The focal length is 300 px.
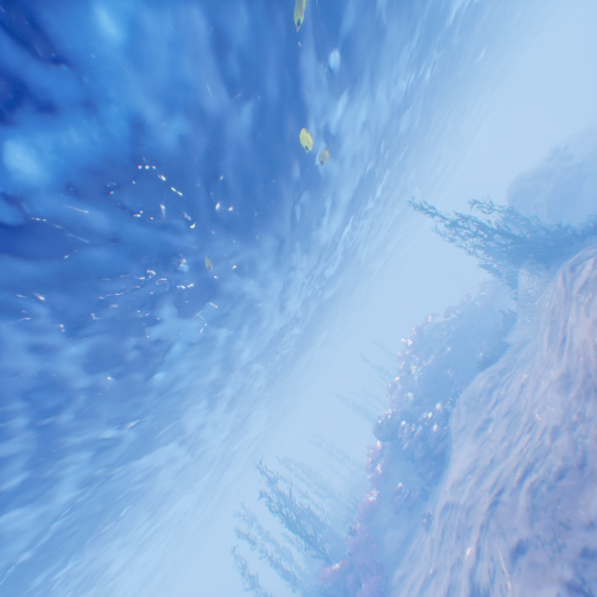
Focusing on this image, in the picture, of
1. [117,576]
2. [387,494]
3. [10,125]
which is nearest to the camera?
[10,125]

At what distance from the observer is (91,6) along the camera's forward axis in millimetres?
5223

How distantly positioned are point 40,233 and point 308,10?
9.65m

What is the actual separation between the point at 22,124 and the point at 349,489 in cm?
3695

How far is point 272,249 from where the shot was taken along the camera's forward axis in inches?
599

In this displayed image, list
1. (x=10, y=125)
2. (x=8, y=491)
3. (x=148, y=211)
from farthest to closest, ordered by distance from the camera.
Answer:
(x=8, y=491)
(x=148, y=211)
(x=10, y=125)

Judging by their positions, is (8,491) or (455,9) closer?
(8,491)

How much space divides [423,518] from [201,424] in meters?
14.2

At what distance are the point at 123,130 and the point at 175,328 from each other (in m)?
7.57

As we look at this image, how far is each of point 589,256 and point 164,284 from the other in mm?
12870

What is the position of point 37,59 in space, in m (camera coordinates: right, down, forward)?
(-4.40, -4.04, 5.04)

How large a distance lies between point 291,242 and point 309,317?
1261cm

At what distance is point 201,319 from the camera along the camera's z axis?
13.4 m

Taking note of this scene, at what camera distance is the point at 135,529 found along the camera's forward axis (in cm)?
2128

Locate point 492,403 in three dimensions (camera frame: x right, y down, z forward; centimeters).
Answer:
(786, 426, 1212)

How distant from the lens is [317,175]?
14805 millimetres

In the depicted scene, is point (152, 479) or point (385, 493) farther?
point (152, 479)

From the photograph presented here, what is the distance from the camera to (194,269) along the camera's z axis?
11.2m

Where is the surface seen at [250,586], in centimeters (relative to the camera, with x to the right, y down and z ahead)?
(-308, 1842, 1911)

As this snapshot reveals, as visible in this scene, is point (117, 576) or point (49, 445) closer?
point (49, 445)

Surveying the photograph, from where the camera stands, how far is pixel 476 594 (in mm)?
6996

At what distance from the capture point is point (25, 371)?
7.94 meters

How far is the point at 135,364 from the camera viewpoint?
11.4 metres
